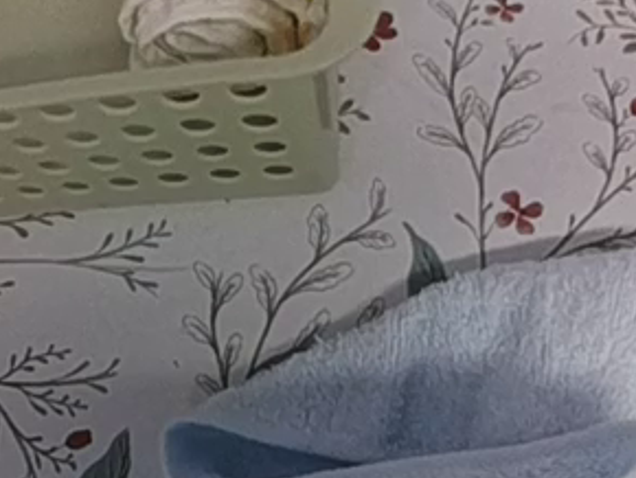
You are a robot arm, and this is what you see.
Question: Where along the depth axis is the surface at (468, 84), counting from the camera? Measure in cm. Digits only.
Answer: 23.3

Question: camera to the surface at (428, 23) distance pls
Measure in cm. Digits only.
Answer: 24.2

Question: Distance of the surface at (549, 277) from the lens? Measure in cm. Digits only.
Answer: 19.6

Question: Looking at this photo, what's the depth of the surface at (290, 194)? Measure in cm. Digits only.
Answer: 22.1

